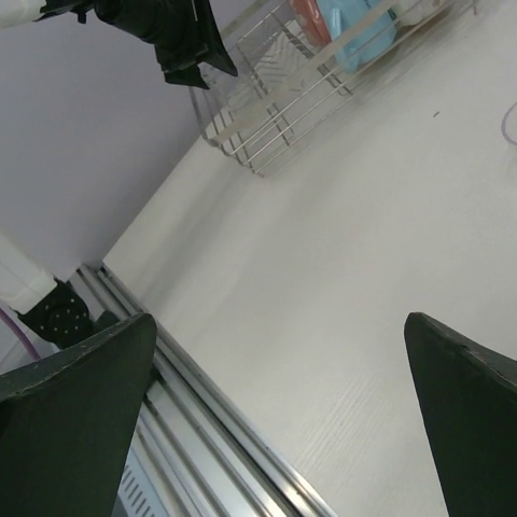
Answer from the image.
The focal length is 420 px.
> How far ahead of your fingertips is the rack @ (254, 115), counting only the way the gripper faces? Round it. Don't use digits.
forty centimetres
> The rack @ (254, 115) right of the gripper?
no
